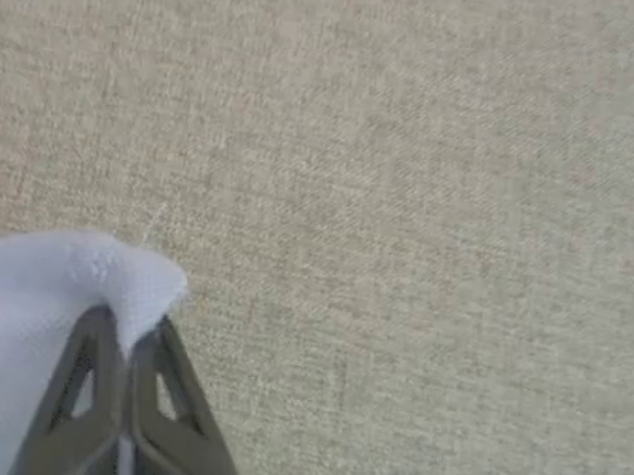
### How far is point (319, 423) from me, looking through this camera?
About 5.4 inches.

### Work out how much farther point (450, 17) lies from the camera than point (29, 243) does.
1.9 inches.

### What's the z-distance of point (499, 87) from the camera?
It's roughly 6.6 inches from the lens.

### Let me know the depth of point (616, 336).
It's roughly 6.5 inches from the lens.

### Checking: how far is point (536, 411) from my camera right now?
Close to 6.1 inches.

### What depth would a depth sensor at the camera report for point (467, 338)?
6.0 inches or so.

